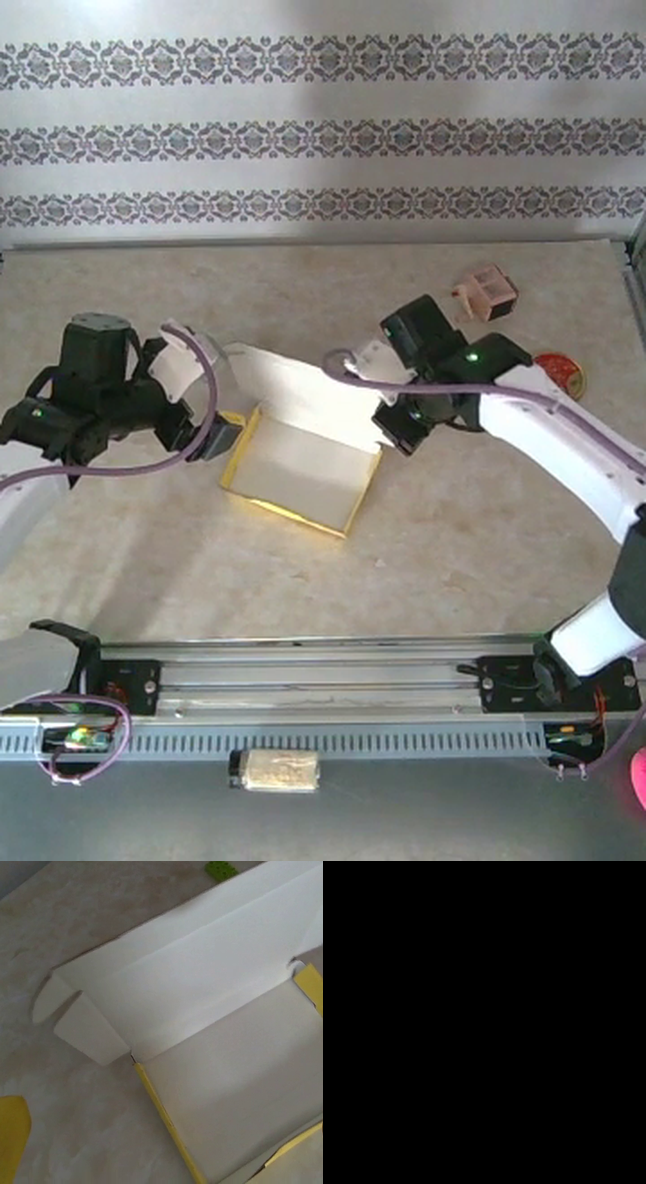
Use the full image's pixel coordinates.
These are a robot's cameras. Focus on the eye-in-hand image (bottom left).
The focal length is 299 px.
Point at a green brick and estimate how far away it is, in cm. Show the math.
Position in the image: (222, 868)
Opposite edges: (212, 878), (228, 863)
Size in pixels = √((228 − 212)² + (878 − 863)²) = 22 px
Real size ≈ 3.4 cm
Depth = focal length × real size ÷ size in pixels = 299 × 3.4 ÷ 22 = 46.2 cm
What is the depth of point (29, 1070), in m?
0.334
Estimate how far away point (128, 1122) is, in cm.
30.0
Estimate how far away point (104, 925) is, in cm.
43.4
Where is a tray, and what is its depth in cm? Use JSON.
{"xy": [254, 1071], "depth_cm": 31.4}
